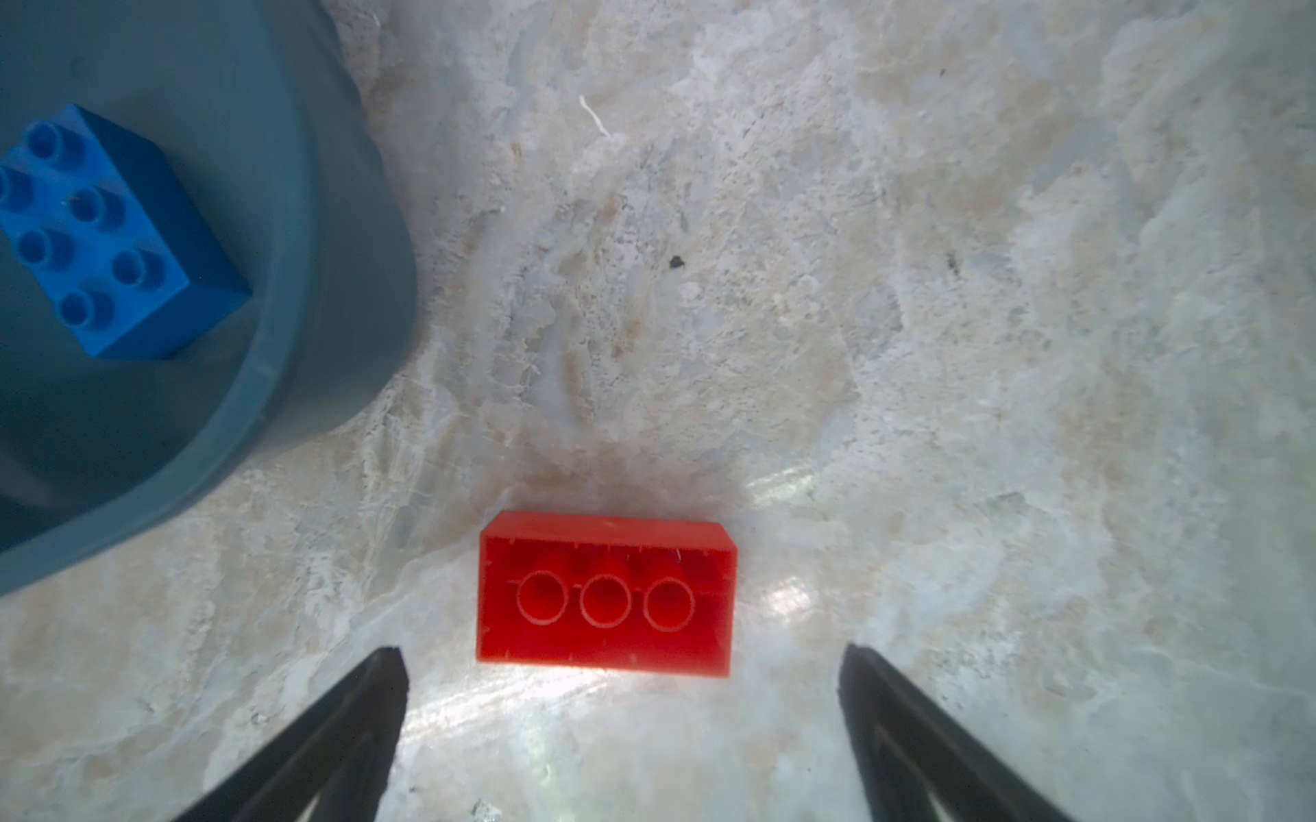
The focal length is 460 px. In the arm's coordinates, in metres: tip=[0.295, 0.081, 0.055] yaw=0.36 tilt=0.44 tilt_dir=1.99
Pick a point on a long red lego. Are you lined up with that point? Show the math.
Long red lego: pixel (600, 592)
Spot straight below the gripper: (623, 616)
Offset right in the image ~ -0.006 m
Offset up in the image ~ 0.006 m
Image right, in the arm's axes = (cos(yaw), sin(yaw)) = (cos(0.36), sin(0.36)) = (0.936, 0.352)
Image up, in the arm's axes = (-sin(yaw), cos(yaw)) = (-0.352, 0.936)
Move = offset right * image right + offset up * image up = -0.006 * (0.936, 0.352) + 0.006 * (-0.352, 0.936) = (-0.008, 0.004) m
New position = tip + move = (0.295, 0.081) + (-0.008, 0.004) = (0.287, 0.085) m
Distance to move = sqrt((-0.008)**2 + 0.004**2) = 0.009 m
Lined up (within 0.02 m)? 0.009 < 0.02, so yes
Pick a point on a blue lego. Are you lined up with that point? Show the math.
Blue lego: pixel (103, 224)
Spot straight below the gripper: (623, 616)
Offset right in the image ~ -0.123 m
Offset up in the image ~ 0.092 m
Image right, in the arm's axes = (cos(yaw), sin(yaw)) = (cos(0.36), sin(0.36)) = (0.936, 0.352)
Image up, in the arm's axes = (-sin(yaw), cos(yaw)) = (-0.352, 0.936)
Move = offset right * image right + offset up * image up = -0.123 * (0.936, 0.352) + 0.092 * (-0.352, 0.936) = (-0.148, 0.043) m
New position = tip + move = (0.295, 0.081) + (-0.148, 0.043) = (0.147, 0.124) m
Distance to move = sqrt((-0.148)**2 + 0.043**2) = 0.154 m
Lined up (within 0.02 m)? 0.154 >= 0.02, so no
